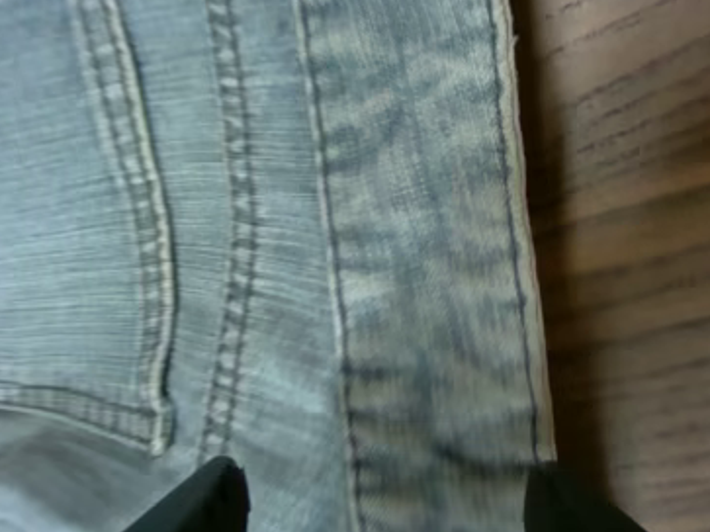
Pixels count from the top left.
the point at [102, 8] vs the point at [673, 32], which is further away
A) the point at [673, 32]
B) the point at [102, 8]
B

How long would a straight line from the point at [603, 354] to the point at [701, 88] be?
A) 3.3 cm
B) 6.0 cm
B

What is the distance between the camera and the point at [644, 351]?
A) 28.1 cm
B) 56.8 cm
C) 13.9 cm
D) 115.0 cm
C

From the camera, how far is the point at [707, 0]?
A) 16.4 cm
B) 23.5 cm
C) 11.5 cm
C

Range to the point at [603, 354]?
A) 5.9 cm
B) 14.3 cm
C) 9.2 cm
B

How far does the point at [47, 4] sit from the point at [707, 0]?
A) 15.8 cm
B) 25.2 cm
A

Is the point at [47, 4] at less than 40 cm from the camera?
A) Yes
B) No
A

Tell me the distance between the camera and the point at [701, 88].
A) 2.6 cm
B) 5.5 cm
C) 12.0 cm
C

